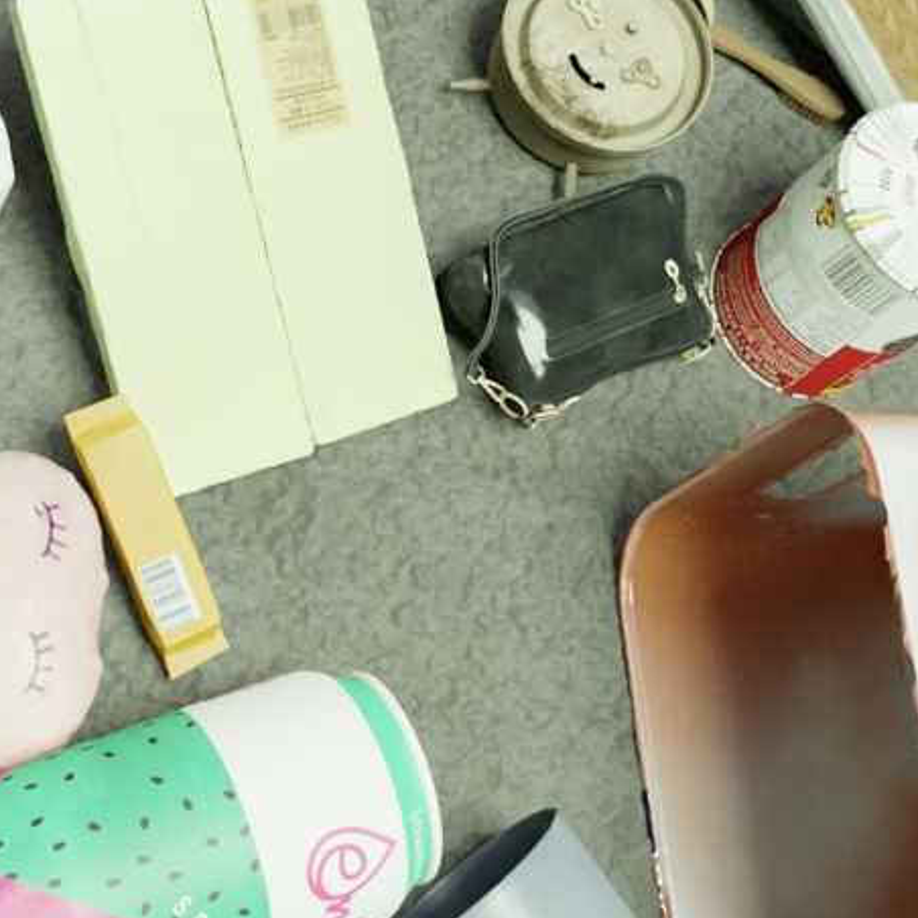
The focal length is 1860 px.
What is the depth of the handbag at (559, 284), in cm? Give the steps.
Edges: (450, 330), (688, 239)
Real span ≈ 10.3 cm
Span in pixels = sqrt((688 - 450)^2 + (330 - 239)^2) = 255 px
Depth = focal length * real span / span in pixels = 1860 * 10.3 / 255 = 75.1 cm
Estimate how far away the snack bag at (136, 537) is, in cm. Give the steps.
Edges: (95, 402), (201, 663)
Real span ≈ 9.8 cm
Span in pixels = sqrt((201 - 95)^2 + (663 - 402)^2) = 282 px
Depth = focal length * real span / span in pixels = 1860 * 9.8 / 282 = 64.6 cm
